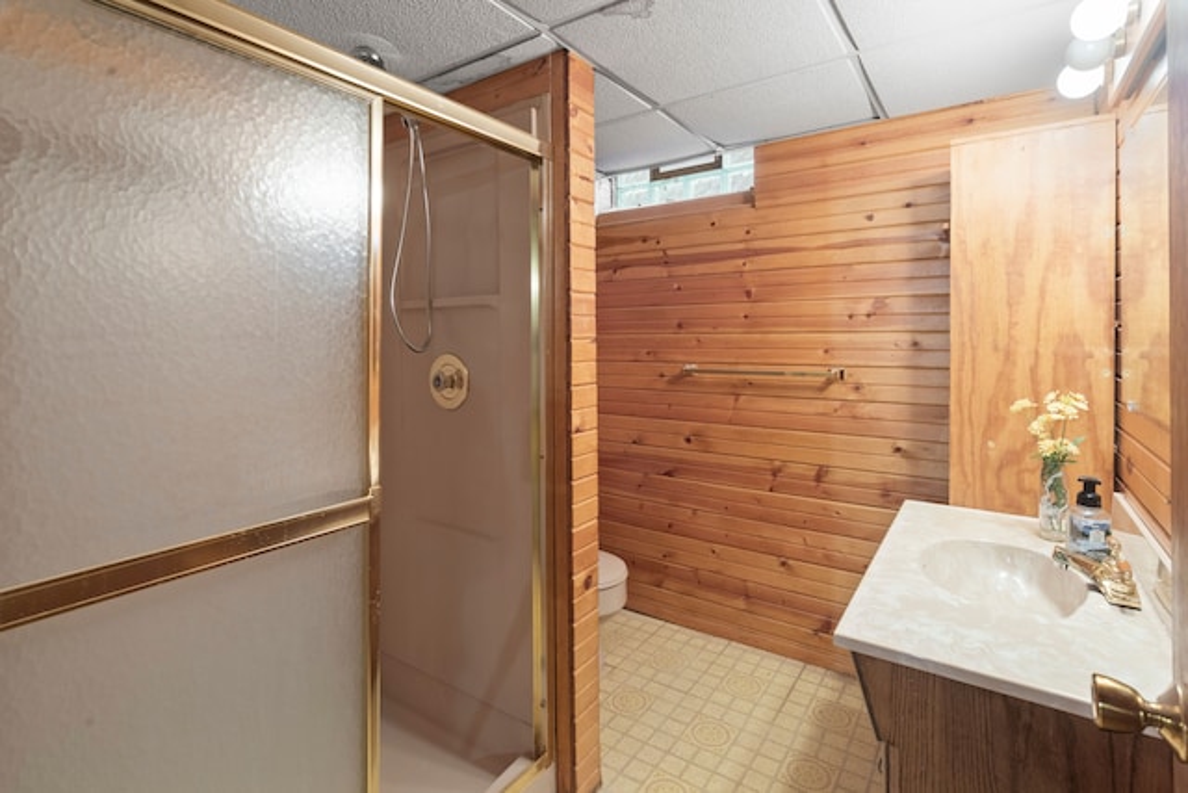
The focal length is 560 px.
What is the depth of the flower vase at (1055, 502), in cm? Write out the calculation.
Endpoints: (1055, 464), (1051, 541)
Physical span: about 20.6 cm
Apparent span = sqrt((1055 - 1051)^2 + (541 - 464)^2) = 77 px
Depth = focal length * physical span / apparent span = 560 * 20.6 / 77 = 149.8 cm
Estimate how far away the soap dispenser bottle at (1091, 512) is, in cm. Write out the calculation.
Endpoints: (1093, 476), (1088, 556)
Physical span: about 18.2 cm
Apparent span = sqrt((1093 - 1088)^2 + (556 - 476)^2) = 80 px
Depth = focal length * physical span / apparent span = 560 * 18.2 / 80 = 127.4 cm
